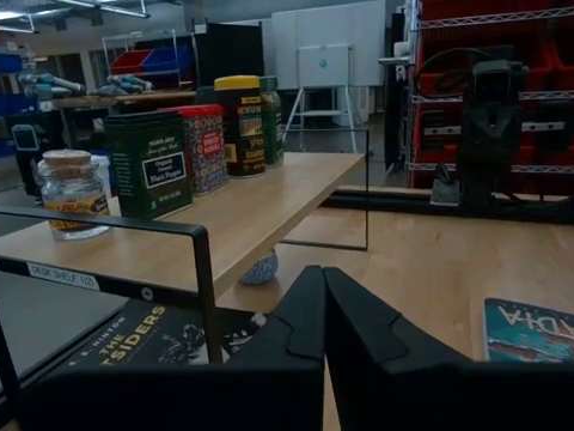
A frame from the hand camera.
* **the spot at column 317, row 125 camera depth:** 529 cm
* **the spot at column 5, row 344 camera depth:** 30 cm
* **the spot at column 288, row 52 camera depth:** 503 cm
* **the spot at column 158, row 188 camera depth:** 31 cm
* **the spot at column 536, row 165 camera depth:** 171 cm
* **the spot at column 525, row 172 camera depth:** 174 cm
